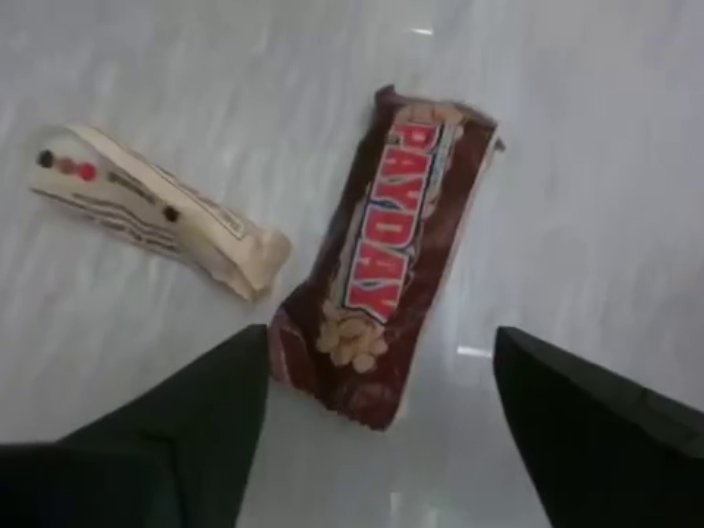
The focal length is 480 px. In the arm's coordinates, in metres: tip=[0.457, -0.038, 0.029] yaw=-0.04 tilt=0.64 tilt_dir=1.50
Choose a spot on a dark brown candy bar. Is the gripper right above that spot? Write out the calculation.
Dark brown candy bar: pixel (385, 314)
Going straight down, the gripper lands at: (382, 350)
Offset right in the image ≈ 0.000 m
Offset up in the image ≈ 0.008 m
Image right, in the arm's axes = (cos(yaw), sin(yaw)) = (cos(-0.04), sin(-0.04)) = (0.999, -0.040)
Image up, in the arm's axes = (-sin(yaw), cos(yaw)) = (0.040, 0.999)
Move = offset right * image right + offset up * image up = 0.000 * (0.999, -0.040) + 0.008 * (0.040, 0.999) = (0.000, 0.008) m
Goal = tip + move = (0.457, -0.038) + (0.000, 0.008) = (0.457, -0.030) m
Length of the move = sqrt(0.000^2 + 0.008^2) = 0.008 m
Lined up (within 0.02 m)? 0.008 < 0.02, so yes
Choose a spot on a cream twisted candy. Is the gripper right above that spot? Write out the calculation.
Cream twisted candy: pixel (163, 220)
Going straight down, the gripper lands at: (382, 350)
Offset right in the image ≈ -0.057 m
Offset up in the image ≈ 0.034 m
Image right, in the arm's axes = (cos(yaw), sin(yaw)) = (cos(-0.04), sin(-0.04)) = (0.999, -0.040)
Image up, in the arm's axes = (-sin(yaw), cos(yaw)) = (0.040, 0.999)
Move = offset right * image right + offset up * image up = -0.057 * (0.999, -0.040) + 0.034 * (0.040, 0.999) = (-0.056, 0.036) m
Goal = tip + move = (0.457, -0.038) + (-0.056, 0.036) = (0.401, -0.002) m
Length of the move = sqrt((-0.056)^2 + 0.036^2) = 0.067 m
Lined up (within 0.02 m)? 0.067 >= 0.02, so no
